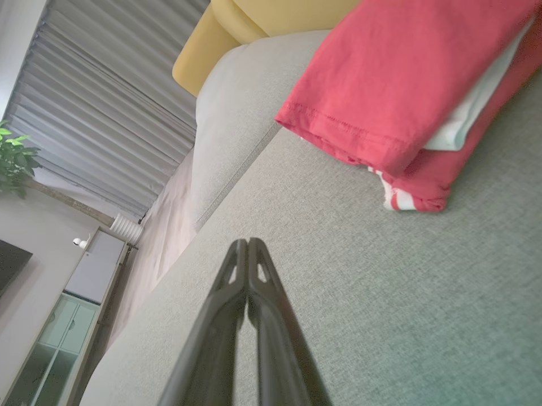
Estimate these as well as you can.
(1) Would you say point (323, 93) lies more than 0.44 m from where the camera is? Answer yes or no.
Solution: no
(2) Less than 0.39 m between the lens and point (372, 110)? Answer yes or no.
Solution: yes
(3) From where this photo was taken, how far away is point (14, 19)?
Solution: 2.67 m
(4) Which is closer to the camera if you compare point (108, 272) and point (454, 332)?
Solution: point (454, 332)
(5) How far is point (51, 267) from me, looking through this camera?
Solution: 2.44 m
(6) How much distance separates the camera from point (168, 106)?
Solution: 3.43 m
